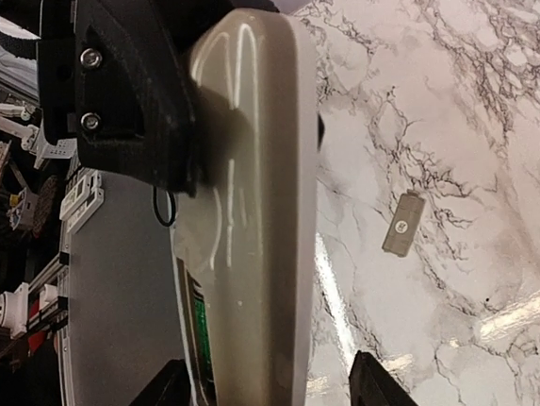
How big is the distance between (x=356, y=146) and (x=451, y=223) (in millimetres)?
127

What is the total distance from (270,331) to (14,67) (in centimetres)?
68.6

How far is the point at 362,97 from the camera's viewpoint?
34.4cm

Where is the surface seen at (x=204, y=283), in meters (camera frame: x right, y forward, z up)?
(-0.014, 0.066, -0.017)

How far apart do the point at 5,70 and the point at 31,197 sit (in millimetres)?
1807

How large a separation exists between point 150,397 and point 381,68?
0.377 m

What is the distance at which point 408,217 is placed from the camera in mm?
274

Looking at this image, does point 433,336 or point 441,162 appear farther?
point 441,162

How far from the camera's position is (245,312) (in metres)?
0.061

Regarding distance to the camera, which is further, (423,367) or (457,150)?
(457,150)

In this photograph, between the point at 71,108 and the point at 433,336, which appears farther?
the point at 433,336

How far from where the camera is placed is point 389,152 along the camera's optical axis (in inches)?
11.99

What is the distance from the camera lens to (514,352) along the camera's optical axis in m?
0.184

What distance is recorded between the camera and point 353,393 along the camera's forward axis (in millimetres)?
88

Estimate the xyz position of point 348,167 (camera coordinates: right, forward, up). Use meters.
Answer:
(0.080, 0.326, 0.036)

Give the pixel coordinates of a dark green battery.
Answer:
(202, 340)

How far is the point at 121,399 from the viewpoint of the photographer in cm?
40.7

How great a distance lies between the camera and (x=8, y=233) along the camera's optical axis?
239.3 centimetres
